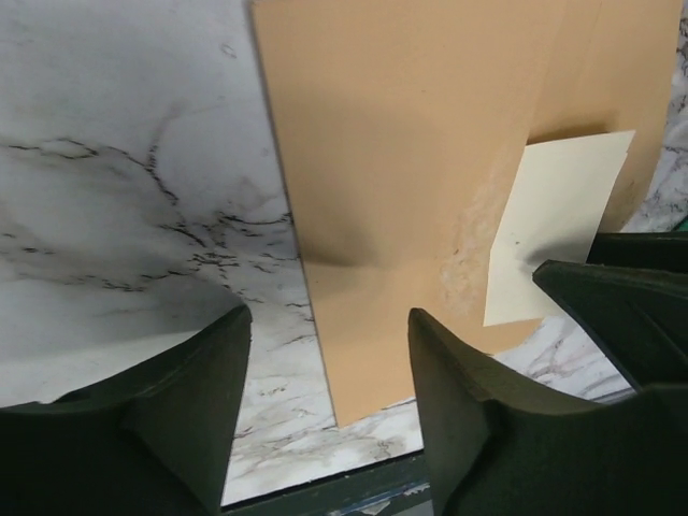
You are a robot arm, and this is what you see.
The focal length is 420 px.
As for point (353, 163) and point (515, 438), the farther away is point (353, 163).
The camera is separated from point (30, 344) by 120 mm.
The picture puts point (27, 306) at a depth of 112 mm.
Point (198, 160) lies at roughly 108 mm from the camera.
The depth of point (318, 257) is 150 mm.
